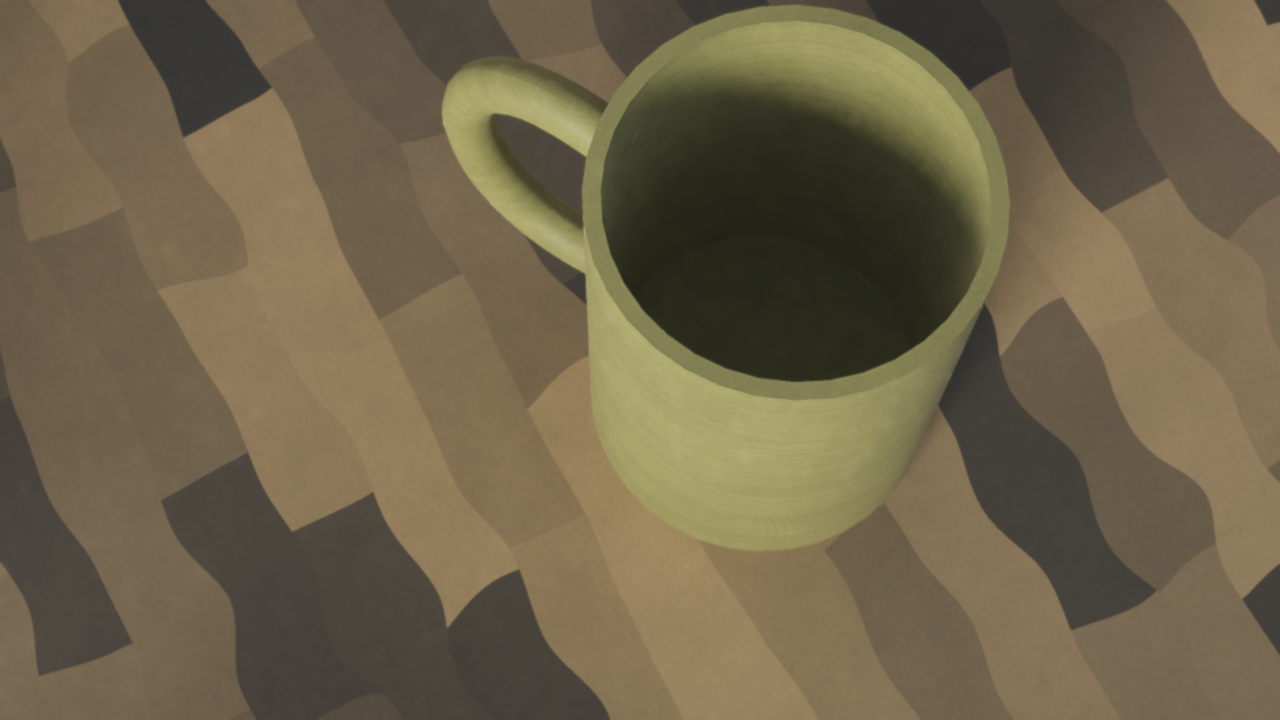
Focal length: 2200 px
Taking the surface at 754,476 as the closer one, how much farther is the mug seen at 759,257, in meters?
0.067
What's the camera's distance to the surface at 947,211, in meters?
0.389
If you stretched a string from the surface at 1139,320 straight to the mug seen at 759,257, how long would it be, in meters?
0.080
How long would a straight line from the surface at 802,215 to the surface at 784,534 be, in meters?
0.065
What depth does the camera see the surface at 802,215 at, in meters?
0.442
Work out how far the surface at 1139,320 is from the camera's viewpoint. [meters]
0.454
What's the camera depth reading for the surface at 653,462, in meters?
0.407
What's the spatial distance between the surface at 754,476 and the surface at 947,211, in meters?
0.058
